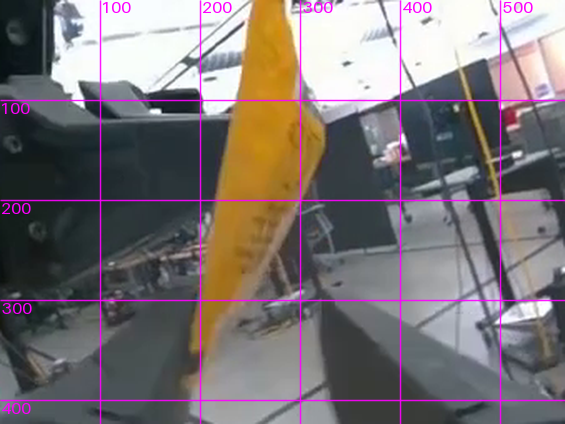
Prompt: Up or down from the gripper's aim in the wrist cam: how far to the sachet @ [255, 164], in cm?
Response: up 3.0 centimetres

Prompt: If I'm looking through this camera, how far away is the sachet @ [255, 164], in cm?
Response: about 9.7 centimetres

